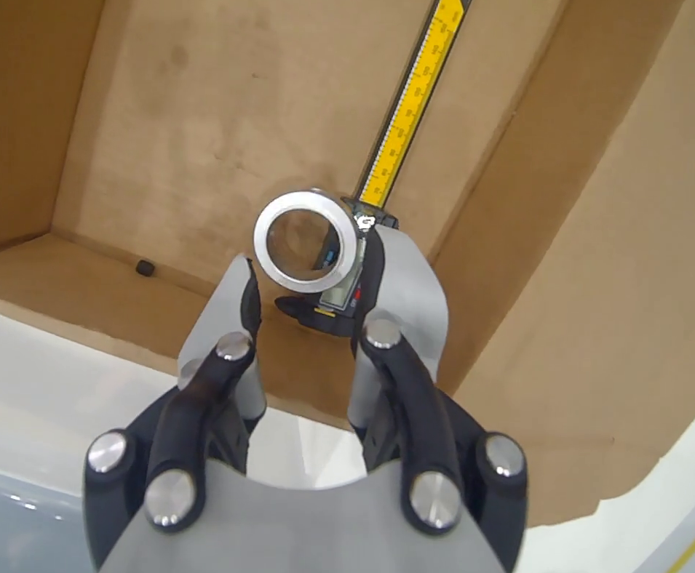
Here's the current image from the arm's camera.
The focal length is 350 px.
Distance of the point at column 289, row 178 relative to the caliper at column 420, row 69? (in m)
0.080 m
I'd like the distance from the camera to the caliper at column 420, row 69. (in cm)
16.0 cm
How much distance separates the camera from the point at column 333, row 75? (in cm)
16.0 cm
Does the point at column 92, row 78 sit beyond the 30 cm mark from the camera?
no
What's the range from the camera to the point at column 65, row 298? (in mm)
128 mm
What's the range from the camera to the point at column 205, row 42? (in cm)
14.6 cm
